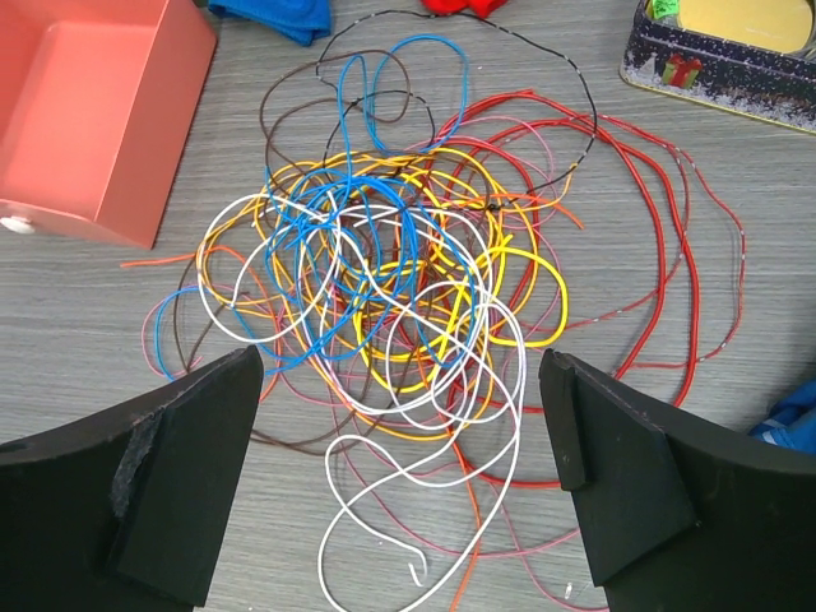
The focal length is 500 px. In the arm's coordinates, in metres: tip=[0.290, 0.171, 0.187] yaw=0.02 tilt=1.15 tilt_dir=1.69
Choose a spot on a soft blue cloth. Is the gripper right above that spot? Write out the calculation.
Soft blue cloth: pixel (301, 19)
Spot straight below the gripper: (463, 404)
Gap right in the image ≈ -0.111 m
Gap up in the image ≈ 0.279 m
Image right, in the arm's axes = (cos(yaw), sin(yaw)) = (cos(0.02), sin(0.02)) = (1.000, 0.020)
Image up, in the arm's axes = (-sin(yaw), cos(yaw)) = (-0.020, 1.000)
Move = gap right × image right + gap up × image up = -0.111 × (1.000, 0.020) + 0.279 × (-0.020, 1.000) = (-0.117, 0.277) m
Target = tip + move = (0.290, 0.171) + (-0.117, 0.277) = (0.173, 0.448) m
Distance to move = √((-0.117)² + 0.277²) = 0.301 m
Lined up (within 0.02 m)? 0.301 ≥ 0.02, so no
